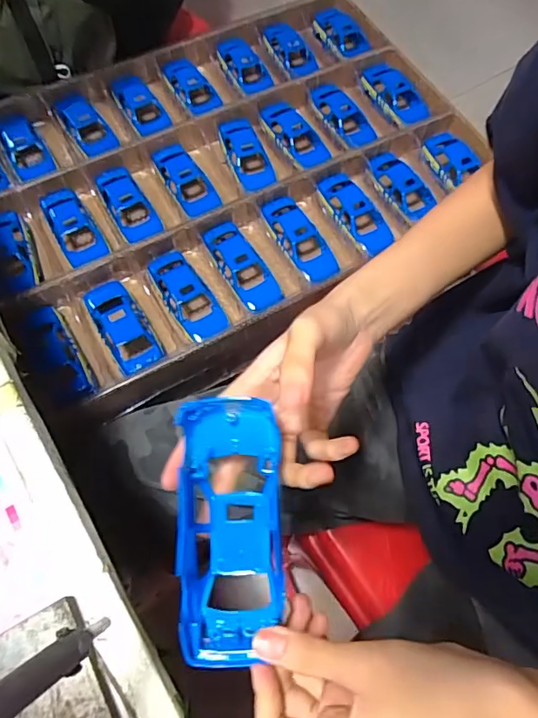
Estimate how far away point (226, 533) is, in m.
0.252
